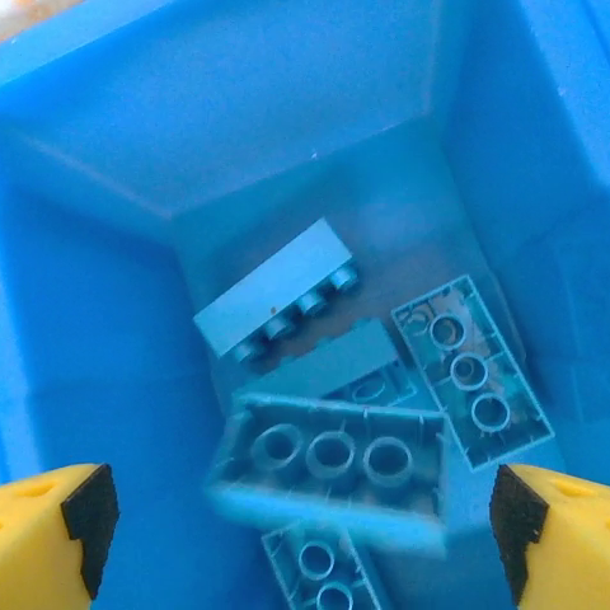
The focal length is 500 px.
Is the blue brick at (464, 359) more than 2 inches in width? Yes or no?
no
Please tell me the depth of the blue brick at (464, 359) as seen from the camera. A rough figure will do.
~7 inches
